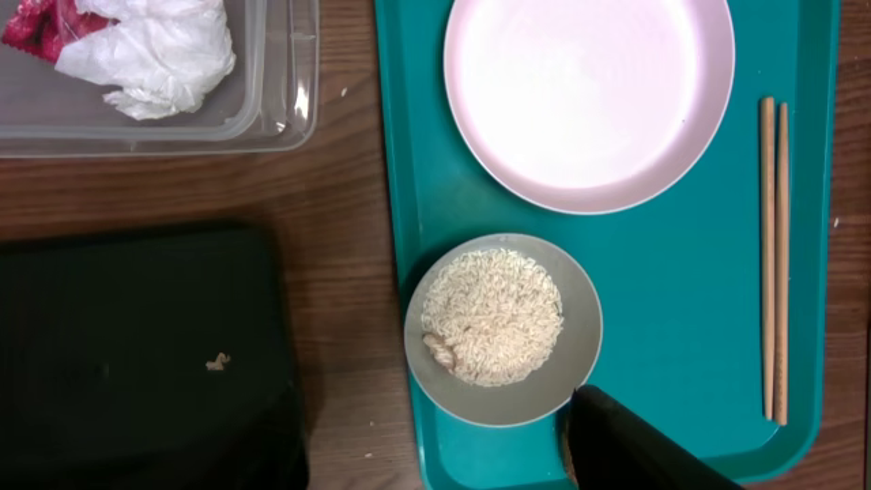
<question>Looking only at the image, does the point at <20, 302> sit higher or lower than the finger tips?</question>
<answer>Higher</answer>
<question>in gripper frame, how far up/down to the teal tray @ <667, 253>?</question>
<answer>Down: 7.1 centimeters</answer>
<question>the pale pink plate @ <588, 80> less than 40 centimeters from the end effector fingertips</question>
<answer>Yes</answer>
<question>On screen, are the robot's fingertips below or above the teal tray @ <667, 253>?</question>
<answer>Below</answer>
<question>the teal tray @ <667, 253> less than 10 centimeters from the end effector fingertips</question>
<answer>No</answer>
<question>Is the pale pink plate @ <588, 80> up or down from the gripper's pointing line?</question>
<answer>Up</answer>
